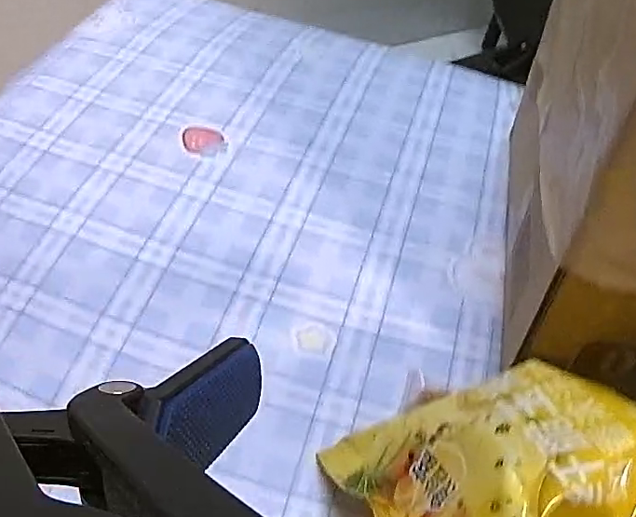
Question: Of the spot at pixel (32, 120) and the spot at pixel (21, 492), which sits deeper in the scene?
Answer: The spot at pixel (32, 120).

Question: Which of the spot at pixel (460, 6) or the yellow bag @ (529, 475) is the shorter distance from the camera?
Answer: The yellow bag @ (529, 475).

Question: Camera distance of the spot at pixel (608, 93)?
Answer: Approx. 199 mm.

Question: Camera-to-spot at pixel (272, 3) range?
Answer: Approx. 1201 mm.

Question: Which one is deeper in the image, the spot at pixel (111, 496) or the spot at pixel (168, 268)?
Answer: The spot at pixel (168, 268).

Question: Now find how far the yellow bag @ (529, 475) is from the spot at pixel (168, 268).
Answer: Approx. 201 mm.

